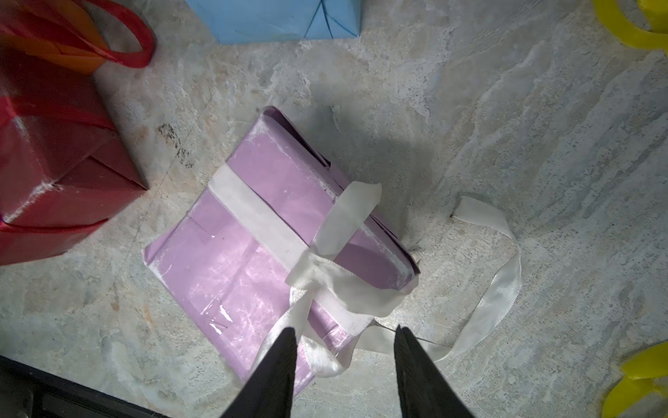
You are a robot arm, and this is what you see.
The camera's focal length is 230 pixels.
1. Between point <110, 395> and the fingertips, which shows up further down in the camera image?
Point <110, 395> is further down in the camera image.
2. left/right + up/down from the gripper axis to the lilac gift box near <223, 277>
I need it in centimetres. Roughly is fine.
It's 8cm to the left and 2cm down.
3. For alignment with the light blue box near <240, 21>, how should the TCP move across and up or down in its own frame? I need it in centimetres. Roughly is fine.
It's 9cm to the left and 13cm up in the gripper's frame.
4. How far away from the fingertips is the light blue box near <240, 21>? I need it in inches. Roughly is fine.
Roughly 10in.
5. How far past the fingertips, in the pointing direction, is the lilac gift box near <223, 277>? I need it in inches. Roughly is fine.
2in forward.
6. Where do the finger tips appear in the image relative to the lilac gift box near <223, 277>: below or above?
In the image, the finger tips are below the lilac gift box near <223, 277>.
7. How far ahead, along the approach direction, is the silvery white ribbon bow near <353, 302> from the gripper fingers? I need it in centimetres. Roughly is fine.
3cm ahead.
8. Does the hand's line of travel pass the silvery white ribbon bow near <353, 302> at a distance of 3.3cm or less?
yes
